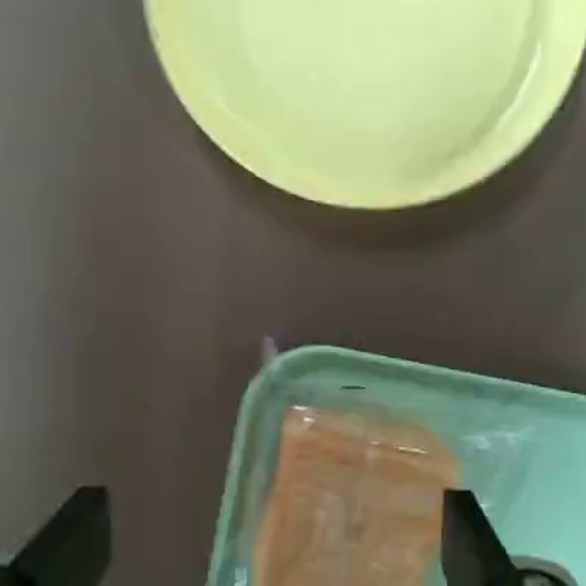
displacement to the yellow plate at (366, 59), fingertip origin, gripper axes
Use millimetres. Right by 31 mm, up by 149 mm and forward by 112 mm.
Could you work out the full three-part move from my fingertips to the pack at (351, 516) in millimetres? Right by 23 mm, down by 35 mm and forward by 58 mm.
